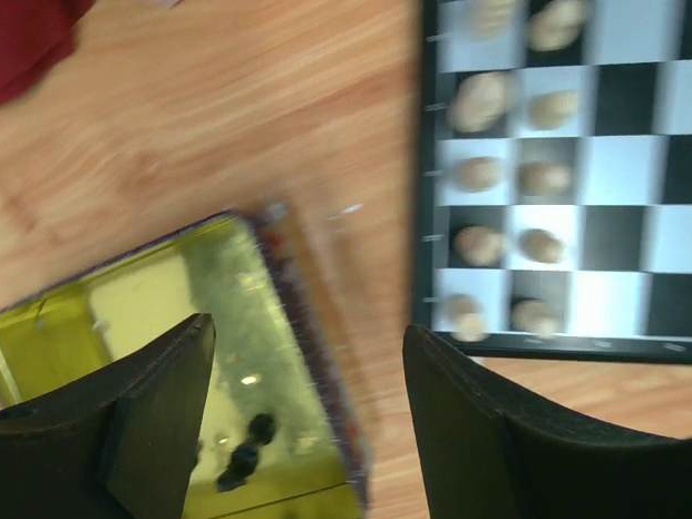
Give the depth of the board near x=656, y=290 relative to the camera. In inches, please. Digits only.
8.9
Please report the left/right offset of the board near x=656, y=290 from the gripper. In inches, please. Digits only. Count right as positive.
+6.5
